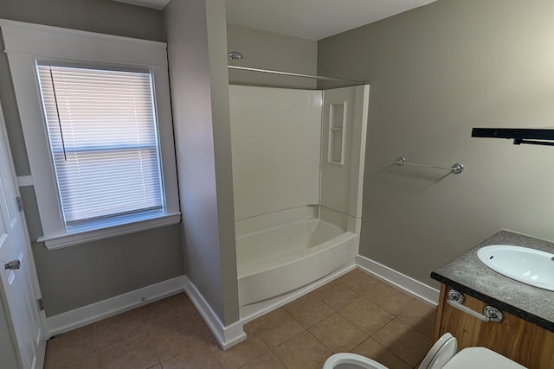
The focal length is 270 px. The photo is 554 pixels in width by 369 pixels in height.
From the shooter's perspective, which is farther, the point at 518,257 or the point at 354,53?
the point at 354,53

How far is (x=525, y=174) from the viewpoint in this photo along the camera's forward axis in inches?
66.4

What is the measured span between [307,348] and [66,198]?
1.97 m

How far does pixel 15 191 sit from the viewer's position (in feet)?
5.46

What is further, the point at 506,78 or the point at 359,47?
the point at 359,47

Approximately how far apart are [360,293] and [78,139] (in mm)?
2552

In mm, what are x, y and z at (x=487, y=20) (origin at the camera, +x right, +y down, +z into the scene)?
(1350, -1054, 1734)

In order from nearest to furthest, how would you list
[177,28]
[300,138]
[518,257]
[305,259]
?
1. [518,257]
2. [177,28]
3. [305,259]
4. [300,138]

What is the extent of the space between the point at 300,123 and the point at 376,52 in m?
0.93

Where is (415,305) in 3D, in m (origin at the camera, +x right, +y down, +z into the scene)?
(1.16, 1.01, 2.26)

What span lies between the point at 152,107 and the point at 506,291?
2.38 metres

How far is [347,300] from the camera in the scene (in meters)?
2.35

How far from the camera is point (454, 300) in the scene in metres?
1.20

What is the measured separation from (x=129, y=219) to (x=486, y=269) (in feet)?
7.62

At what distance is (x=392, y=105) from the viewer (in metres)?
2.33

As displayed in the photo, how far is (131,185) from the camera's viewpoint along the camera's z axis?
2.11 meters

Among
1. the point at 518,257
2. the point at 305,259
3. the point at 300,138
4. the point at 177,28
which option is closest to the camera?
the point at 518,257

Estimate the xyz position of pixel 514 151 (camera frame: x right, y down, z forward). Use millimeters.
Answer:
(1504, -208, 1714)

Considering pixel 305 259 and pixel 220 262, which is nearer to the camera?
pixel 220 262

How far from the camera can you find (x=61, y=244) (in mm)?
1887

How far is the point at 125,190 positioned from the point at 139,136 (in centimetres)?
44

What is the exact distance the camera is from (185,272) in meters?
2.46

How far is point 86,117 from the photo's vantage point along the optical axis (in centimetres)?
187
